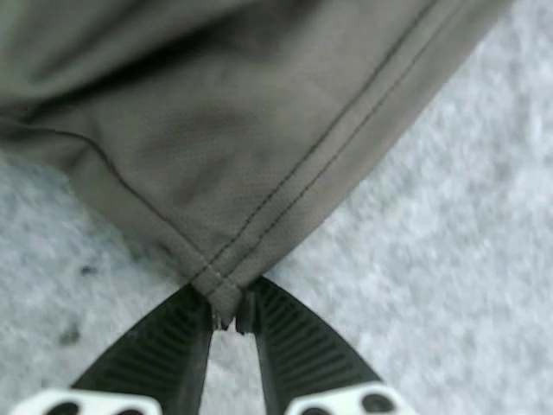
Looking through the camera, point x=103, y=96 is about 10.5 centimetres away.
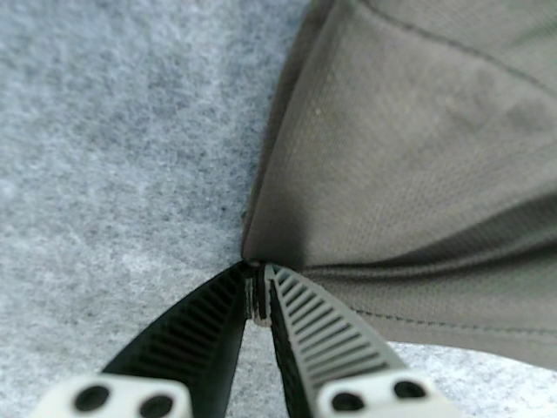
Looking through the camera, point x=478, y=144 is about 10.0 centimetres away.
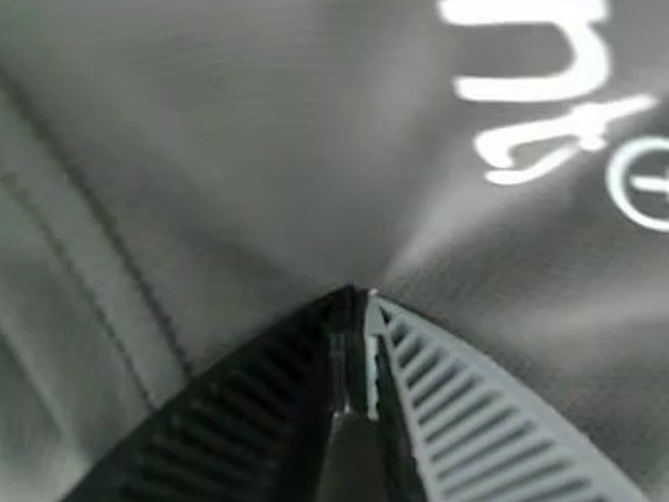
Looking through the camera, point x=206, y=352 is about 14.7 centimetres away.
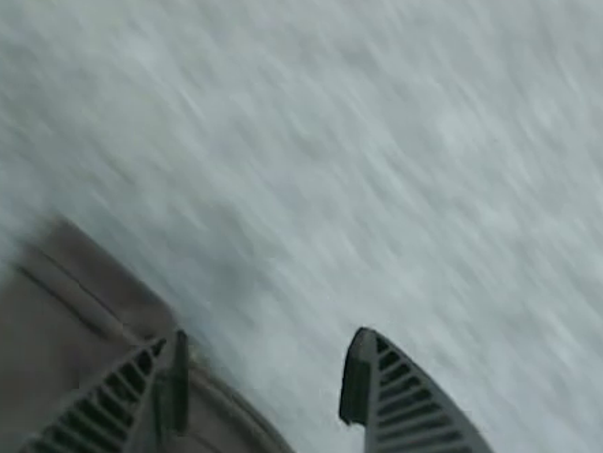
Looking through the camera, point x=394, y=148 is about 20.1 centimetres away.
